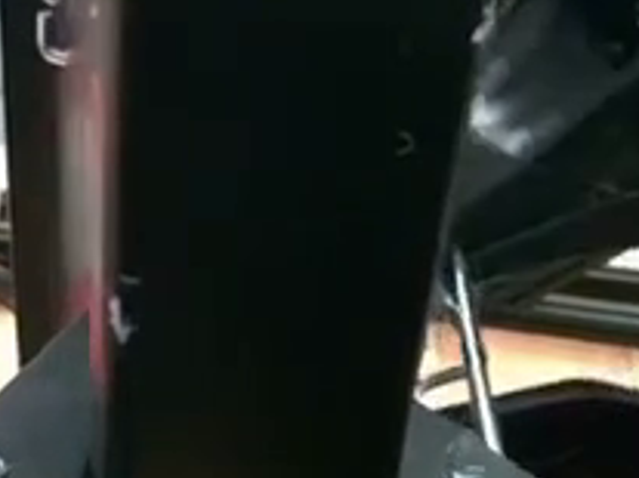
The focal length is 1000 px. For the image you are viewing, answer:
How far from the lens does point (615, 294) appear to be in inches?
28.57

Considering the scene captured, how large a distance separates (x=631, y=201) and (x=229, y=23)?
0.559ft

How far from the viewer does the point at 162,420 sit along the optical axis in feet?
0.208

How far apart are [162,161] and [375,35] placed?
0.53 inches

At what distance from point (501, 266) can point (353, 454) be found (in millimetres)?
144

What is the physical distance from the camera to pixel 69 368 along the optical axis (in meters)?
0.086

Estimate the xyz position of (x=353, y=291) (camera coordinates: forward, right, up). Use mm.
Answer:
(63, 2, -3)

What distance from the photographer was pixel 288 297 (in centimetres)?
6.2

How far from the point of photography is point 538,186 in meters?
0.204

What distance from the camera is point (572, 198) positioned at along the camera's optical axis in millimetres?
207

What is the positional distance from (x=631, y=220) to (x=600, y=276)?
0.542m

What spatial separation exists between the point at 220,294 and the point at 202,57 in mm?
15

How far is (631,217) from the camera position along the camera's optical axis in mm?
213

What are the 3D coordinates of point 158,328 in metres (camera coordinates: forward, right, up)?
(0.061, -0.010, -0.005)

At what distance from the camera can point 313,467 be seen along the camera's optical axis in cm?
6.7

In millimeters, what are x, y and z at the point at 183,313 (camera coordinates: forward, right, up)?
(61, -8, -4)

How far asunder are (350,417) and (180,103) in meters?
0.024

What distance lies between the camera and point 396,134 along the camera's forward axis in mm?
59
